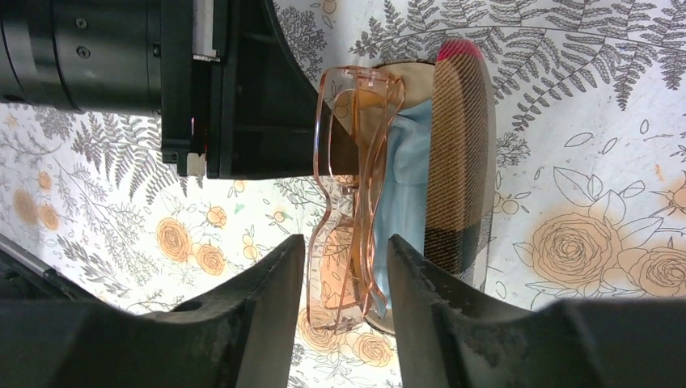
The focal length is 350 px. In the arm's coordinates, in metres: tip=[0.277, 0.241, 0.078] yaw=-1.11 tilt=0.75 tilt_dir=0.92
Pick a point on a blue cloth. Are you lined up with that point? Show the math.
Blue cloth: pixel (401, 210)
Going straight down, the gripper lands at: (383, 210)
Offset right in the image ≈ 0.011 m
Offset up in the image ≈ 0.001 m
Image right, in the arm's axes = (cos(yaw), sin(yaw)) = (cos(-1.11), sin(-1.11)) = (0.445, -0.896)
Image up, in the arm's axes = (-sin(yaw), cos(yaw)) = (0.896, 0.445)
Move = offset right * image right + offset up * image up = 0.011 * (0.445, -0.896) + 0.001 * (0.896, 0.445) = (0.006, -0.009) m
Goal = tip + move = (0.277, 0.241) + (0.006, -0.009) = (0.283, 0.232) m
Distance to move = sqrt(0.006^2 + (-0.009)^2) = 0.011 m
Lined up (within 0.02 m)? 0.011 < 0.02, so yes
